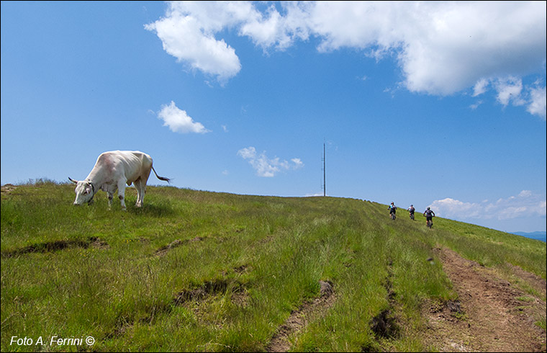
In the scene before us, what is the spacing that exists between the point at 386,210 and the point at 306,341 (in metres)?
40.8

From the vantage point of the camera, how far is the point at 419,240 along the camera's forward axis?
12016mm

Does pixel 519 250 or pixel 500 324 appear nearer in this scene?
pixel 500 324

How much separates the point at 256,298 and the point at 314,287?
148 centimetres

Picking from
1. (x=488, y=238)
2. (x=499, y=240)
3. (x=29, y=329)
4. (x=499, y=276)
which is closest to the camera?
(x=29, y=329)

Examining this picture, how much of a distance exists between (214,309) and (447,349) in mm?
3444

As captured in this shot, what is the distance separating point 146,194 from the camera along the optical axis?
1788cm

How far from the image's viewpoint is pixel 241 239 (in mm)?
8867

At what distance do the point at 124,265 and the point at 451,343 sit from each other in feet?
18.3

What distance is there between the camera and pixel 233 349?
11.0 feet

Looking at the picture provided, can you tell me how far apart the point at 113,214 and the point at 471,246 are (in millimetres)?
11841

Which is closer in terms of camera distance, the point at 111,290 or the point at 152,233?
the point at 111,290

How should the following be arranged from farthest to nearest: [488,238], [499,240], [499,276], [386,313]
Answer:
[488,238] → [499,240] → [499,276] → [386,313]

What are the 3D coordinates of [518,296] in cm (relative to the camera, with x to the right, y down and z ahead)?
(412, 201, 440)

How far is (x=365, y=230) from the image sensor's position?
12.6 metres

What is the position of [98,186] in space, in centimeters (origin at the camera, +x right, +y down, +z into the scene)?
(-776, 43, 1160)

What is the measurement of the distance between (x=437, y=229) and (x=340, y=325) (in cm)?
1777

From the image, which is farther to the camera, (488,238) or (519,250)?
(488,238)

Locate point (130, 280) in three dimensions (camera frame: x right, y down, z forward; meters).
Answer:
(-2.36, 1.72, 4.32)

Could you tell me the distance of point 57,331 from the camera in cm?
310

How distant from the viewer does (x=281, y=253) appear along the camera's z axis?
7.26m

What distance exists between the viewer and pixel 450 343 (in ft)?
12.2

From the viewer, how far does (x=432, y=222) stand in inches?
1005
